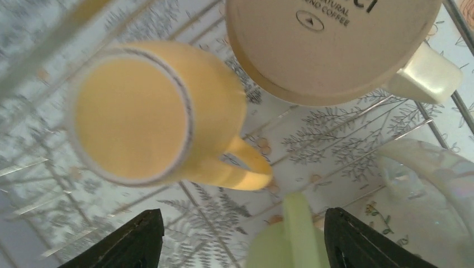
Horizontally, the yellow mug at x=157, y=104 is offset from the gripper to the left.
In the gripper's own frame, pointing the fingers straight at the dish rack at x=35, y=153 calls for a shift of 22.7 cm to the left and 6.0 cm down.
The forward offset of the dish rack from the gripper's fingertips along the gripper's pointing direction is 15.5 cm.
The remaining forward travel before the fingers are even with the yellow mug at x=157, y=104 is 1.8 cm.
